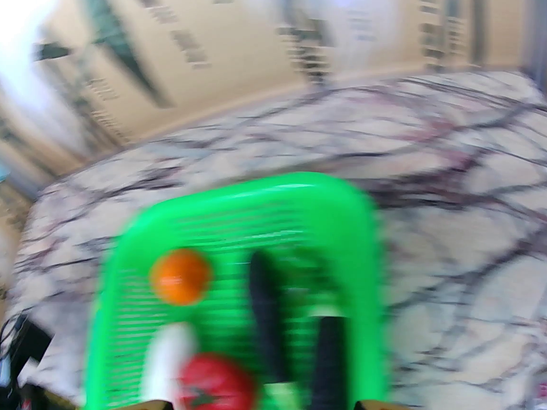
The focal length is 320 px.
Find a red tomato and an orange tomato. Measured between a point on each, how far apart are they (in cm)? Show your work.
Red tomato: pixel (218, 392), depth ≈ 23.9 cm
Orange tomato: pixel (180, 277), depth ≈ 32.7 cm
Difference across the image ≈ 9.9 cm
Depth difference = 32.7 − 23.9 = 8.8 cm
Total distance = √(difference across the image² + depth difference²) = √(9.9² + 8.8²) = 13.2 cm
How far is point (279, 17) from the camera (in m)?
0.369
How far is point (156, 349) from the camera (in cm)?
29.3
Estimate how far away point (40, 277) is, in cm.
52.2
